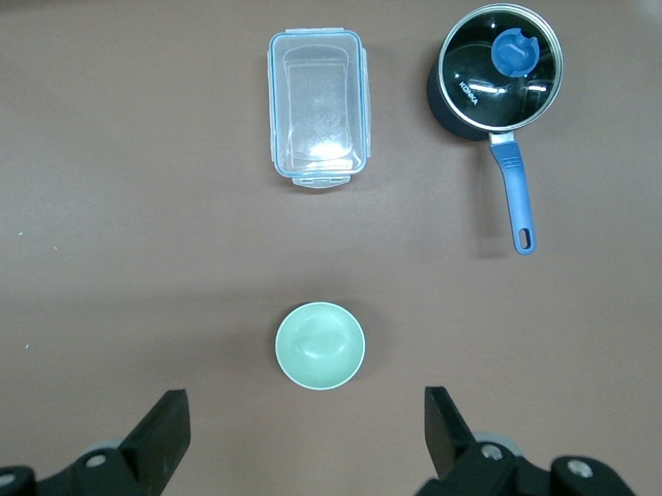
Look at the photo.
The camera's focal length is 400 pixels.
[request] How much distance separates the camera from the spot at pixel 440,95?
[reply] About 572 mm from the camera.
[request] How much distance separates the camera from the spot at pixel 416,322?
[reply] About 641 mm from the camera.
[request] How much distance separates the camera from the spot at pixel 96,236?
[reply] About 632 mm from the camera.
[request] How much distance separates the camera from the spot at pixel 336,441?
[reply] About 649 mm from the camera.
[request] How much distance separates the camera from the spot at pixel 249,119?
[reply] About 624 mm from the camera.
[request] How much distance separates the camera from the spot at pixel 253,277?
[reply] About 637 mm from the camera.
